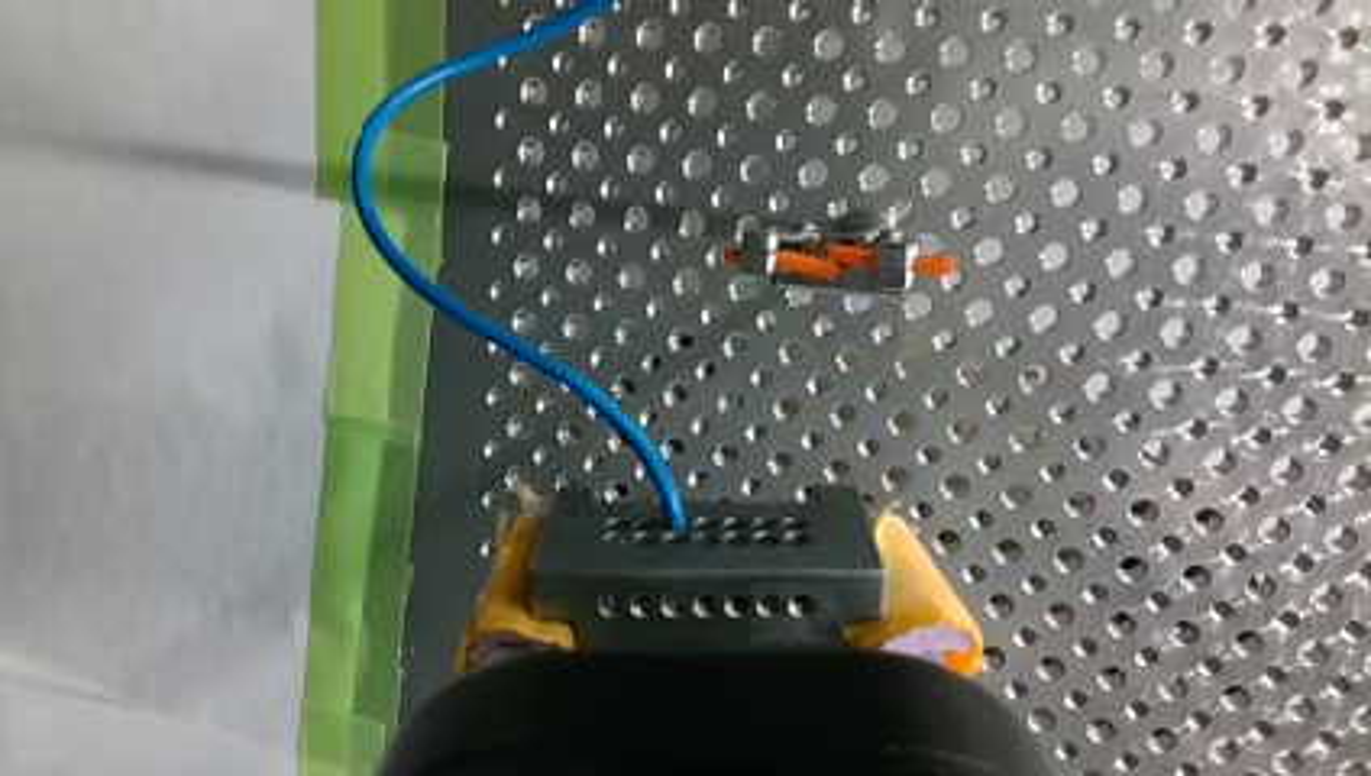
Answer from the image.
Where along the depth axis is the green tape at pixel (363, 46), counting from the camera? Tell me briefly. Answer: Around 35.0 cm.
